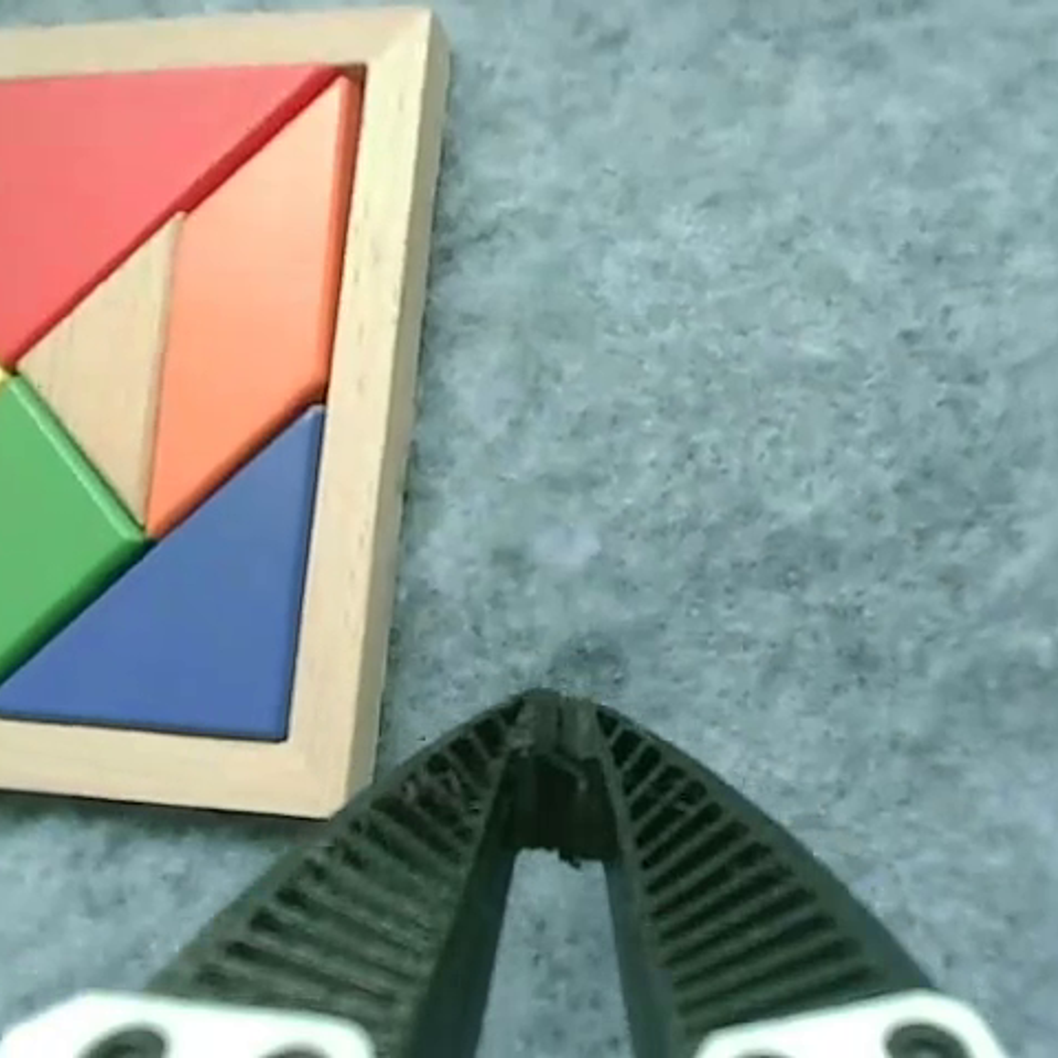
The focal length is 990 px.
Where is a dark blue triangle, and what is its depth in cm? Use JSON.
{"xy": [186, 609], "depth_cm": 13.9}
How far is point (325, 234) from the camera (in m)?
0.146
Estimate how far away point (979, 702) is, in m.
0.128
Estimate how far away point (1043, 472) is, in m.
0.130
